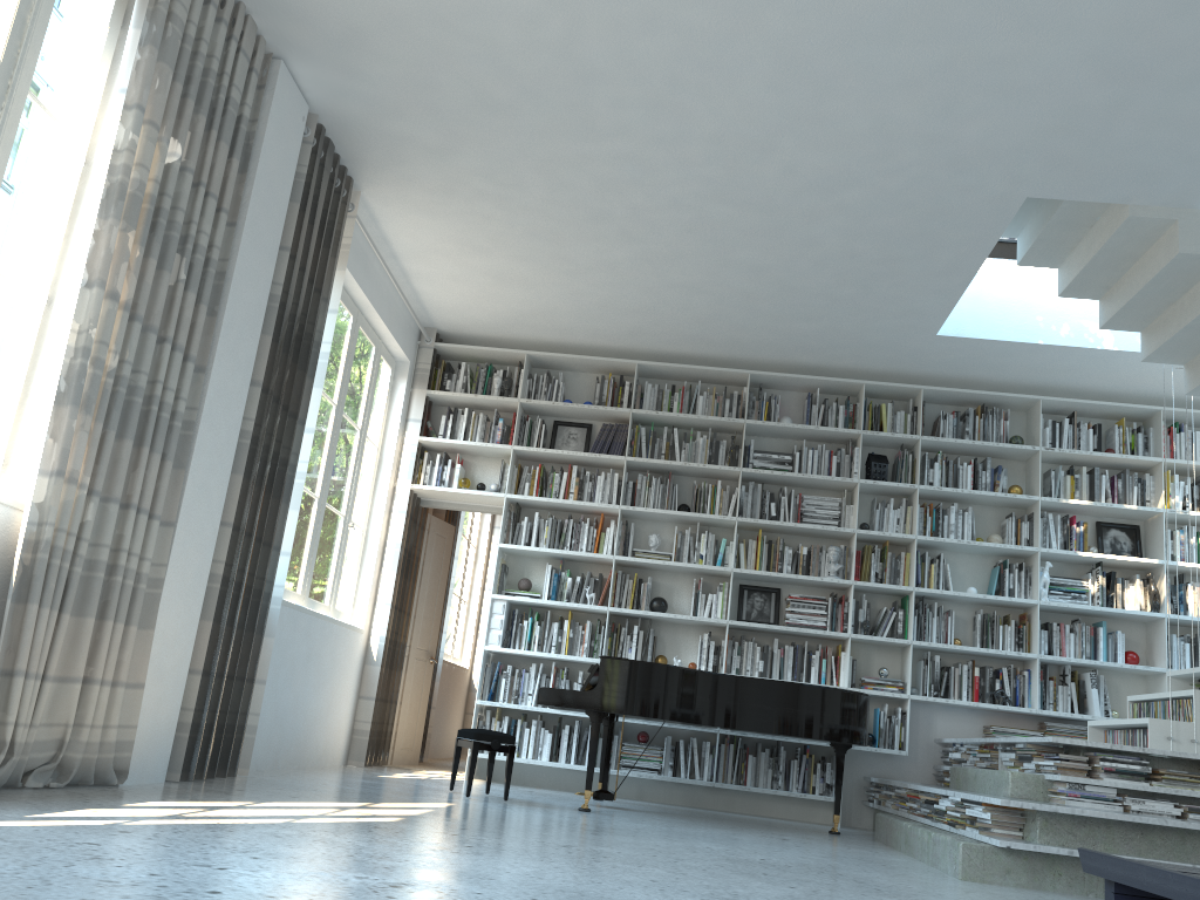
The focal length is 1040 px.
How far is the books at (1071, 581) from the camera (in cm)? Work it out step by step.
Edge pixels: (1050, 579), (1087, 582)
Actual size ~ 26.5 cm
Size in pixels = sqrt((1087 - 1050)**2 + (582 - 579)**2) = 37 px
Depth = focal length * actual size / size in pixels = 1040 * 26.5 / 37 = 744.9 cm
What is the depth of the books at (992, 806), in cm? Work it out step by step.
Edge pixels: (961, 802), (1024, 811)
Actual size ~ 28.1 cm
Size in pixels = sqrt((1024 - 961)**2 + (811 - 802)**2) = 64 px
Depth = focal length * actual size / size in pixels = 1040 * 28.1 / 64 = 456.6 cm
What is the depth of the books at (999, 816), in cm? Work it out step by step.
Edge pixels: (966, 811), (1025, 821)
Actual size ~ 26.5 cm
Size in pixels = sqrt((1025 - 966)**2 + (821 - 811)**2) = 60 px
Depth = focal length * actual size / size in pixels = 1040 * 26.5 / 60 = 459.3 cm
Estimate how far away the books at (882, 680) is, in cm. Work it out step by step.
Edge pixels: (861, 679), (903, 681)
Actual size ~ 28.9 cm
Size in pixels = sqrt((903 - 861)**2 + (681 - 679)**2) = 42 px
Depth = focal length * actual size / size in pixels = 1040 * 28.9 / 42 = 715.6 cm
